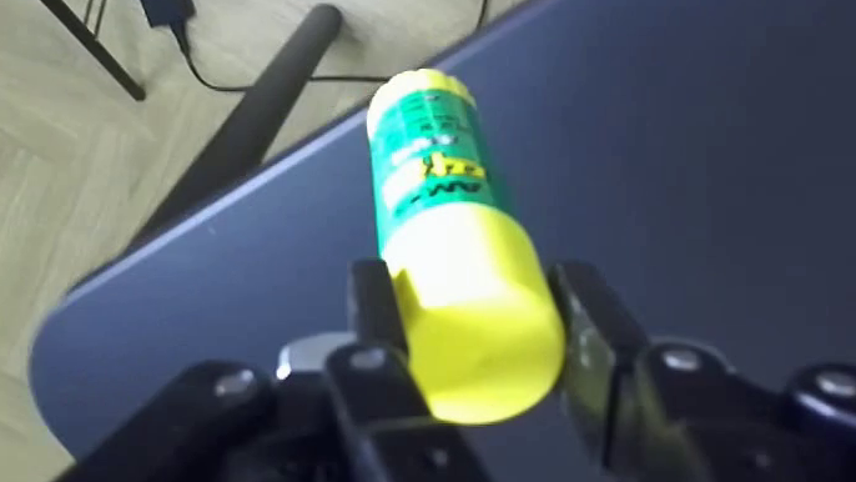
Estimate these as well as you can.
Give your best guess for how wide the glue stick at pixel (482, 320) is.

About 2.6 cm.

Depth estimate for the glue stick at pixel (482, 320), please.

About 15.3 cm.

